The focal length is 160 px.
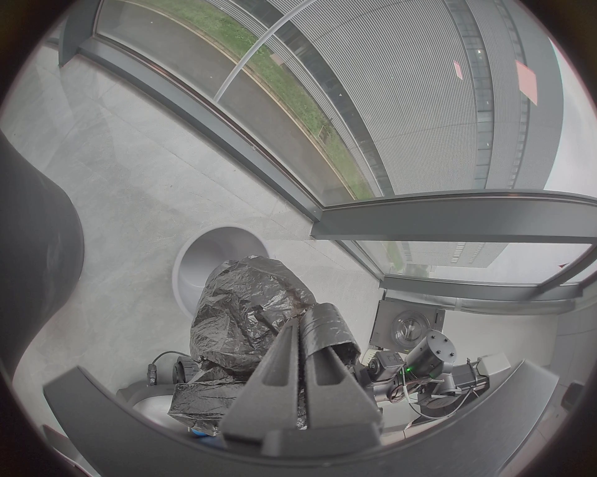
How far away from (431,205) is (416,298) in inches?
70.29

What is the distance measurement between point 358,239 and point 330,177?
30.8cm

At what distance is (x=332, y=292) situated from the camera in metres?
1.03

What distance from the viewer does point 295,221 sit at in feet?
2.57

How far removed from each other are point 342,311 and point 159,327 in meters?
1.14

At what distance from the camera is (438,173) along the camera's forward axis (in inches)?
16.46

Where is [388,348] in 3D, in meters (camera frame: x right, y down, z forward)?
(1.083, 1.314, 1.563)

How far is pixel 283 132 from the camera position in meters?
0.49

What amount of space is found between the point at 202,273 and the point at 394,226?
2.351 ft

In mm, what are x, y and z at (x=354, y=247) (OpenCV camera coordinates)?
(417, 59, 1160)

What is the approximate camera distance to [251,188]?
1.985 ft

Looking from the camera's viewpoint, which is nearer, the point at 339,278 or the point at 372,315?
the point at 339,278

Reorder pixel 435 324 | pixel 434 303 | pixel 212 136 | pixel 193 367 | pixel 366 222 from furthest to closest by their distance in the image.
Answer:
pixel 434 303 → pixel 435 324 → pixel 366 222 → pixel 212 136 → pixel 193 367

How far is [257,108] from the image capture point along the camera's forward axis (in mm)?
418

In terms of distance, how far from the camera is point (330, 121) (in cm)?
40.9

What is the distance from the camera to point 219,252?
0.52 meters

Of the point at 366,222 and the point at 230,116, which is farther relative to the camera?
the point at 366,222

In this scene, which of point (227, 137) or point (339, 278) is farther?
point (339, 278)

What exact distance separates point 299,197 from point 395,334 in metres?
1.93

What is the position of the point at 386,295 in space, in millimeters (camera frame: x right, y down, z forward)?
(1187, 768, 1966)

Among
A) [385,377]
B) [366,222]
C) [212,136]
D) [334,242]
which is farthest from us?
[334,242]

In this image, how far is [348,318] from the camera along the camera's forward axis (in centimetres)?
124.7

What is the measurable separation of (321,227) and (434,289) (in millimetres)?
1683
